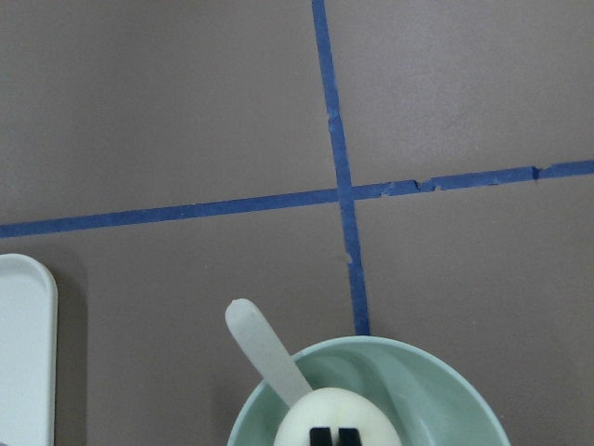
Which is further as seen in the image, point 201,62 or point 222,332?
point 201,62

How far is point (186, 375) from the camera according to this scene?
27.0 cm

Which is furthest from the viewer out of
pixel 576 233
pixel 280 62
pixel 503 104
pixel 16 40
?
pixel 16 40

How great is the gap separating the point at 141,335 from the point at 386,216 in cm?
17.9

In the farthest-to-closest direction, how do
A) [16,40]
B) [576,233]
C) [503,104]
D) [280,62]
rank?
1. [16,40]
2. [280,62]
3. [503,104]
4. [576,233]

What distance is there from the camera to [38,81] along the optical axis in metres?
0.339

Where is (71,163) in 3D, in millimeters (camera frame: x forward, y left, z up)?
(317, 167, 43)

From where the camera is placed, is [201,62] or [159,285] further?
[201,62]

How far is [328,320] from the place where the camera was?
27.2 cm

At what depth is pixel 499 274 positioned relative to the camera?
0.886 feet

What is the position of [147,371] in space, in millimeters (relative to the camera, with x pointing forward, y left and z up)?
(273, 96, -95)

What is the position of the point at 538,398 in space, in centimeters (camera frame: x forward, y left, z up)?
(25.0, -14.1, -10.3)

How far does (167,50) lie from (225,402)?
262 millimetres

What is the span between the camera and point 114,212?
303mm

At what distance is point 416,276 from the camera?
27.4 centimetres

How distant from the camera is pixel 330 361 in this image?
23.6 centimetres

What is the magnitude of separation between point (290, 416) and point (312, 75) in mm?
234

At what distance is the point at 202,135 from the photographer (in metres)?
0.313

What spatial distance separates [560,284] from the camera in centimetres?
26.5

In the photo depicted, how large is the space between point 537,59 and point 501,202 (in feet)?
0.370

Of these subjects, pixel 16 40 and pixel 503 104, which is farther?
pixel 16 40

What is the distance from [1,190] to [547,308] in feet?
1.258

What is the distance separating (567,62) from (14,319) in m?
0.422
